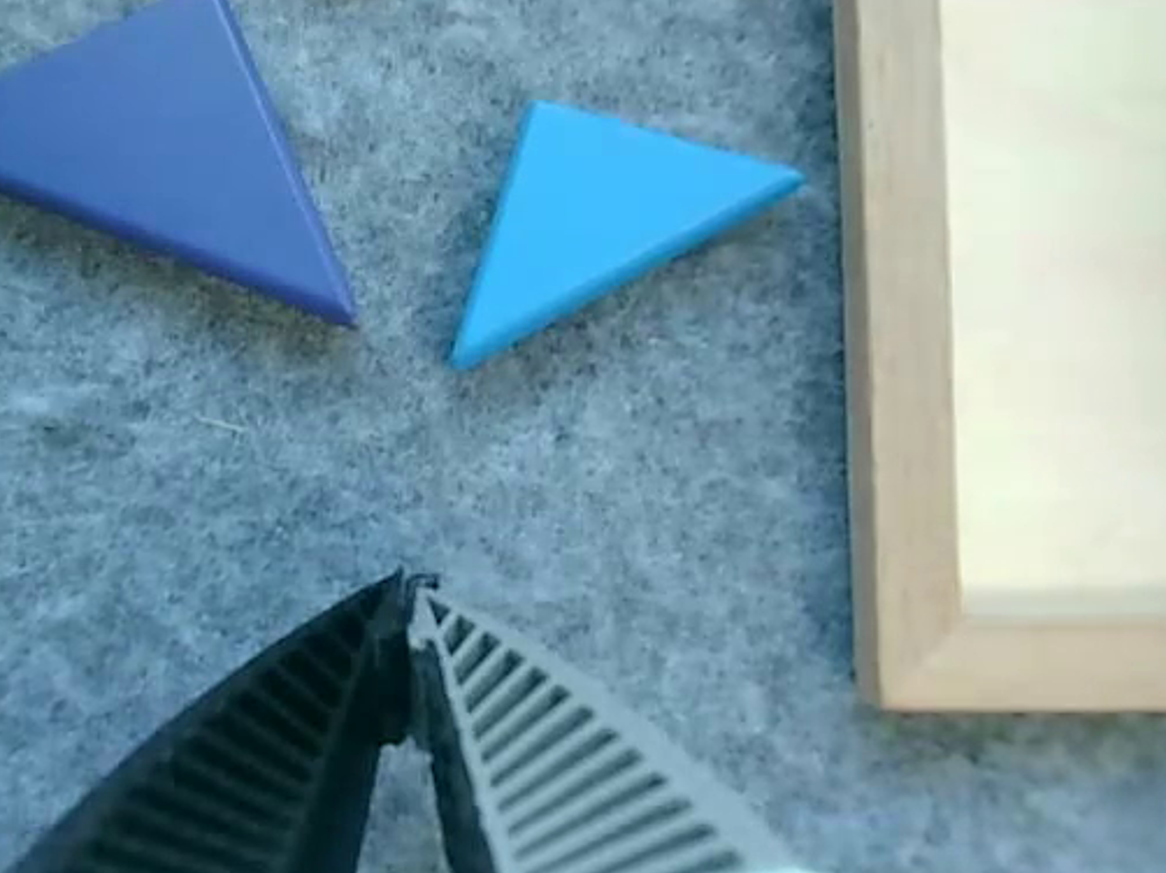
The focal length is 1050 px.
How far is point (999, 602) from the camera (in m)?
0.125
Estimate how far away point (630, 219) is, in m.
0.125
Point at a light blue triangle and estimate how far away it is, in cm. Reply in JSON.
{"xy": [605, 210], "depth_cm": 12.6}
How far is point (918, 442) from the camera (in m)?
0.123
